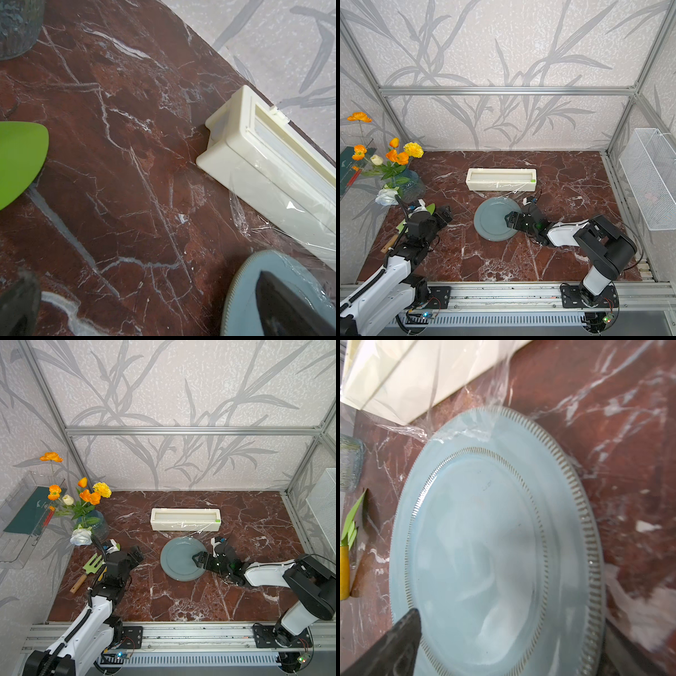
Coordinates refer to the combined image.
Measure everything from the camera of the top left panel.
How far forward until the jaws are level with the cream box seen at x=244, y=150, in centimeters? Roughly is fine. 16 centimeters.
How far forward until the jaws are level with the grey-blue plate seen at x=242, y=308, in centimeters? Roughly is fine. 7 centimeters.
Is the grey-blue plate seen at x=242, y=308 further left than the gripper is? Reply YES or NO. NO.
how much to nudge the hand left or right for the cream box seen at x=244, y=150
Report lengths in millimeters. Right 105 millimeters.
